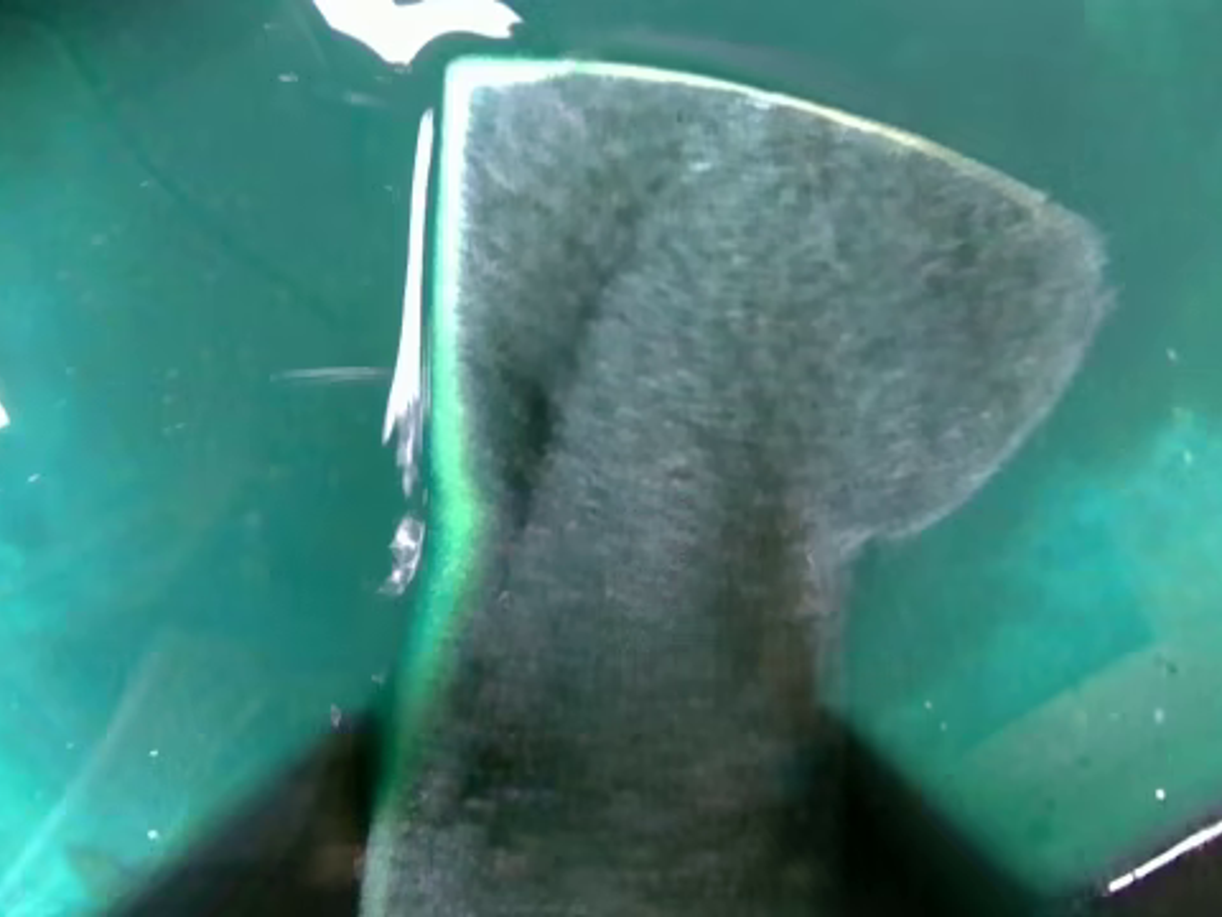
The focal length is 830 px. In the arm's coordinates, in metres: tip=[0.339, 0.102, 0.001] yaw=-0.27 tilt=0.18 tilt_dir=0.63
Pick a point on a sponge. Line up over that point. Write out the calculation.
Sponge: at (767, 309)
Spot straight below the gripper: (590, 753)
Error right in the picture ≈ 0.018 m
Error up in the picture ≈ 0.051 m
Picture right, in the arm's axes = (cos(yaw), sin(yaw)) = (cos(-0.27), sin(-0.27)) = (0.964, -0.267)
Picture up, in the arm's axes = (-sin(yaw), cos(yaw)) = (0.267, 0.964)
Move = error right × picture right + error up × picture up = 0.018 × (0.964, -0.267) + 0.051 × (0.267, 0.964) = (0.031, 0.044) m
Goal = tip + move = (0.339, 0.102) + (0.031, 0.044) = (0.370, 0.146) m
Length of the move = √(0.031² + 0.044²) = 0.054 m
Lined up before moving (within 0.02 m)? 0.054 ≥ 0.02, so no
